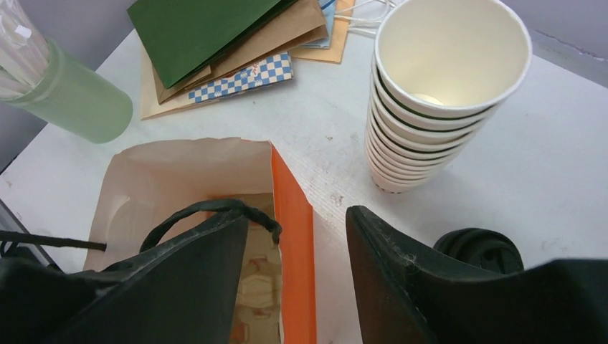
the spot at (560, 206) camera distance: 15.6 inches
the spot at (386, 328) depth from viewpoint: 3.3 inches
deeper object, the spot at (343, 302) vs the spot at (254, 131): the spot at (254, 131)
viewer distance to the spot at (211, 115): 20.4 inches
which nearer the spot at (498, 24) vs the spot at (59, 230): the spot at (498, 24)
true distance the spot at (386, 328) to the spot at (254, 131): 17.3 inches
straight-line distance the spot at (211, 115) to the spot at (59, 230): 12.5 inches
